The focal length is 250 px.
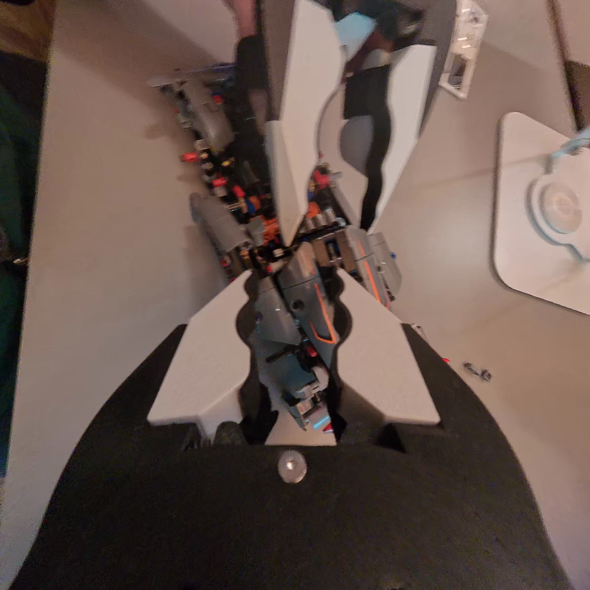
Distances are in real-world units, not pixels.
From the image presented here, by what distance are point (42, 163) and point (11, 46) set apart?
58.8 centimetres

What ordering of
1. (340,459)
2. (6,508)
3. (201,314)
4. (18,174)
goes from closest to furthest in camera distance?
(340,459) < (201,314) < (6,508) < (18,174)

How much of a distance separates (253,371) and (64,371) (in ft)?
0.542

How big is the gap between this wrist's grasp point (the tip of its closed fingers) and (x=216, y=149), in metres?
0.103

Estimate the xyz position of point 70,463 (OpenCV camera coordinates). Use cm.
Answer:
(-4.8, 3.6, 5.3)

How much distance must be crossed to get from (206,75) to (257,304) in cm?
16.8

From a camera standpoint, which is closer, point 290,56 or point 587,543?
point 290,56

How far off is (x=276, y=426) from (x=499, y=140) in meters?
0.399

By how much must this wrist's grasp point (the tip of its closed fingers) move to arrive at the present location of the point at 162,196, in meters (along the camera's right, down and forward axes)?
(-0.104, -0.062, 0.039)

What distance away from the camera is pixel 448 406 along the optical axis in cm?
6.5

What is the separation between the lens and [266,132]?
0.402 feet

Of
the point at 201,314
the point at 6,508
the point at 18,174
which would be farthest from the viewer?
the point at 18,174

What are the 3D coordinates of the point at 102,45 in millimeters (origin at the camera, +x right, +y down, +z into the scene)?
(-152, -198, 196)

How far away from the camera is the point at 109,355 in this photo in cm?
16.9

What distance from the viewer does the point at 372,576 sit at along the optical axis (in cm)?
3.7

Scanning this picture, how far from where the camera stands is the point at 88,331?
16.8cm

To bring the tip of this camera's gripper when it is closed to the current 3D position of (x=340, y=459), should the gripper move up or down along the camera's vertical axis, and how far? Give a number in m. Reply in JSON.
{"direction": "down", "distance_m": 0.048}

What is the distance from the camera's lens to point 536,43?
34.1 centimetres

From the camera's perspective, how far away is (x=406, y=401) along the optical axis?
6.6cm

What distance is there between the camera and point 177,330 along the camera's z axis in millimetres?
89

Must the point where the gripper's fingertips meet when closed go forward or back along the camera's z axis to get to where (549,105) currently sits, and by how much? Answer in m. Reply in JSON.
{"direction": "forward", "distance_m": 0.176}

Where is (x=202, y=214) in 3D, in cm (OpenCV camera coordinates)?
(-5.6, -4.9, 15.1)

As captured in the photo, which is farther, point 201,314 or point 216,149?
point 216,149

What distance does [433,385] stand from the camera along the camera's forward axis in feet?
0.230

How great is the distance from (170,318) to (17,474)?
122 millimetres

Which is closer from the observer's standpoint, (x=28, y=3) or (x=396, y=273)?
(x=396, y=273)

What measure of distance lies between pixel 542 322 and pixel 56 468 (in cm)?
44.1
